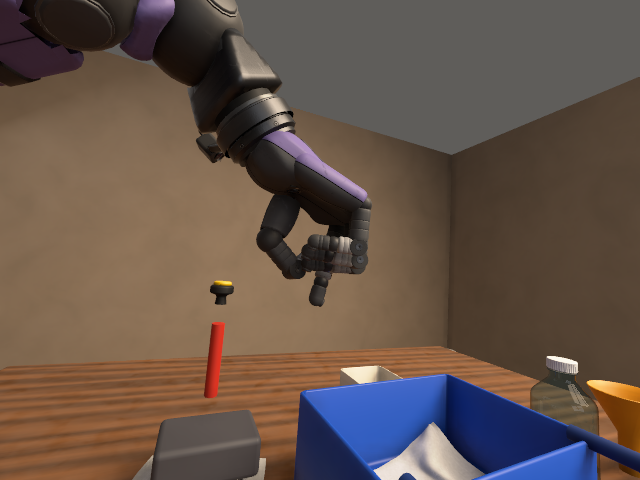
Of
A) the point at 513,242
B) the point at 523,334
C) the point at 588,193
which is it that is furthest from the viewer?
the point at 513,242

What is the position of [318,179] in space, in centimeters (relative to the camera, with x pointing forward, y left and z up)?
(21.2, 0.1, 4.5)

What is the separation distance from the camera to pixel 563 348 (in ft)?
6.70

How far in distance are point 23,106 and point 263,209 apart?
1.57 meters

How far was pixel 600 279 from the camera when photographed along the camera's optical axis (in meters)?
1.90

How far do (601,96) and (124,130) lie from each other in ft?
10.80

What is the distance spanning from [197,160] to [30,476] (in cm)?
202.9

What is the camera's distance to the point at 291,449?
0.49 meters

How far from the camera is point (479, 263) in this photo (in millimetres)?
2717

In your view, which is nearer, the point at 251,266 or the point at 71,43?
the point at 71,43

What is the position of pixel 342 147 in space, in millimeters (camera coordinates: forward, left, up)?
(2626, -205, 844)

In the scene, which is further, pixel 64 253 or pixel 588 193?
pixel 588 193

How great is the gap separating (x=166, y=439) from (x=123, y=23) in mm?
440

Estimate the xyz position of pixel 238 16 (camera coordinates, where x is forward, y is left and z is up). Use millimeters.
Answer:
(215, 61, 167)

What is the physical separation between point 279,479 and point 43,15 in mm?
540

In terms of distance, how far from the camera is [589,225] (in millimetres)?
1980

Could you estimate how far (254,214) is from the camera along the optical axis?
226.8cm

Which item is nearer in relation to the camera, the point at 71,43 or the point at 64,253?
the point at 71,43

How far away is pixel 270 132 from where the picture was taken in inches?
8.32

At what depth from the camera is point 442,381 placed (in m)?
0.53

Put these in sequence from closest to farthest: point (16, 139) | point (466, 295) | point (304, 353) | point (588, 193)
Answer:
point (304, 353), point (16, 139), point (588, 193), point (466, 295)

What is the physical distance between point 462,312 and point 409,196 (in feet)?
4.12

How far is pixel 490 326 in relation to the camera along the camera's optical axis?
8.374 ft
